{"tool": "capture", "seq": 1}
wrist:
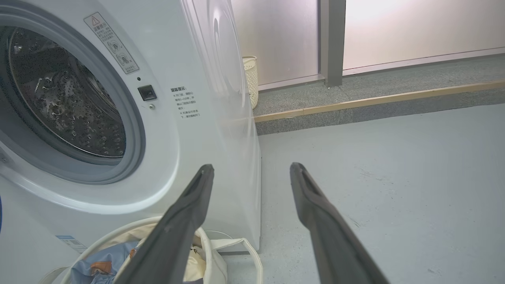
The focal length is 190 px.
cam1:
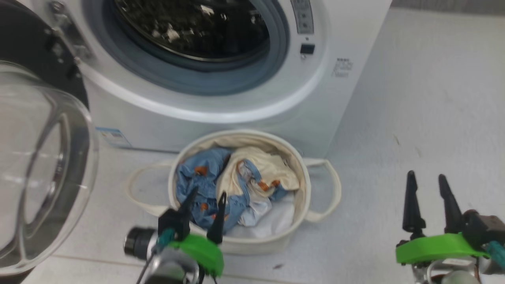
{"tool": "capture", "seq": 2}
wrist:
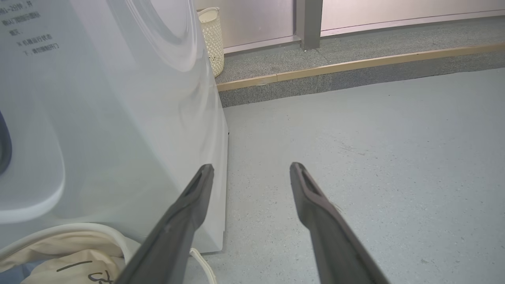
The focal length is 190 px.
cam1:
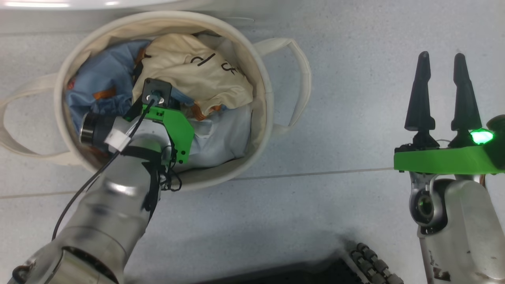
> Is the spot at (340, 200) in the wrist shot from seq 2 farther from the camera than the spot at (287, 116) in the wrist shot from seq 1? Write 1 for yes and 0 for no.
0
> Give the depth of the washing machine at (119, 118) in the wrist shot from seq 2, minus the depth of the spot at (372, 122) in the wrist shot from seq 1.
-77.4 cm.
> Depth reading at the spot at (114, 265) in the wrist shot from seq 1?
37.6 cm.
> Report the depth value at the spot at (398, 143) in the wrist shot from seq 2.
58.3 cm.
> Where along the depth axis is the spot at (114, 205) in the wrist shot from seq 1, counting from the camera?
45.4 cm.
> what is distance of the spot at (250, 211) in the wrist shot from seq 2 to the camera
49.3 cm.
